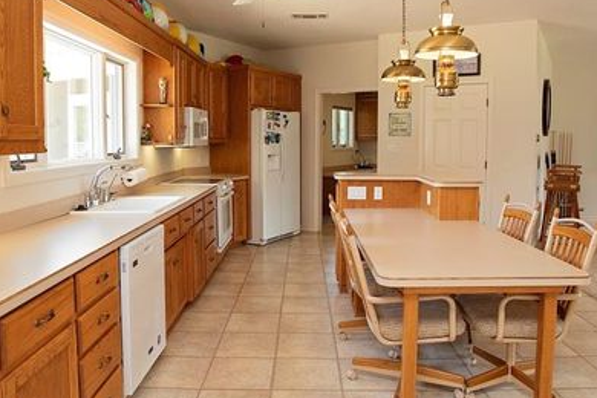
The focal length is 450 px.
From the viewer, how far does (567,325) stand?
2224 mm

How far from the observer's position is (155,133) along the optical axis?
414cm

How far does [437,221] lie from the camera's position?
3172mm

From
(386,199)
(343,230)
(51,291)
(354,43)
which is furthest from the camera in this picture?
(354,43)

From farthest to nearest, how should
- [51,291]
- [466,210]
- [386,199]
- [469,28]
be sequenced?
1. [469,28]
2. [386,199]
3. [466,210]
4. [51,291]

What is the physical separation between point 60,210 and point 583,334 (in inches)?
141

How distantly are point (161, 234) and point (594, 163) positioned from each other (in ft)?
25.0

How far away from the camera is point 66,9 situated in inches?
97.8

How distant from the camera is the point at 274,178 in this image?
5.79 metres

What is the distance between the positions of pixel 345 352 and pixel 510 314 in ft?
3.50

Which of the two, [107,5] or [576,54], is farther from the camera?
[576,54]

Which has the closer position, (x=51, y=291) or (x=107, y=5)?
(x=51, y=291)

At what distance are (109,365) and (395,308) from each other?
140cm

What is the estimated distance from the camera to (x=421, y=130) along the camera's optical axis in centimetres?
561

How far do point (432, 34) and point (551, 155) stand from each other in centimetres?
607

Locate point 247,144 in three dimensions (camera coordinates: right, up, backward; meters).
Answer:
(-0.65, 0.71, -5.66)

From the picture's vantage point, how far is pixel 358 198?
12.6 feet

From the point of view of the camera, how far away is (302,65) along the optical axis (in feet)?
21.2

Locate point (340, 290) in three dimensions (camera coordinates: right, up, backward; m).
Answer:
(0.37, -0.78, -3.99)

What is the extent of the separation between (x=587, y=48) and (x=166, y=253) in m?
6.69

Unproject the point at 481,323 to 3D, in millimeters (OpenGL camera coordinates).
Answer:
(906, -609, -2264)

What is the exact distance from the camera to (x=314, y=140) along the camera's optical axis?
648 cm
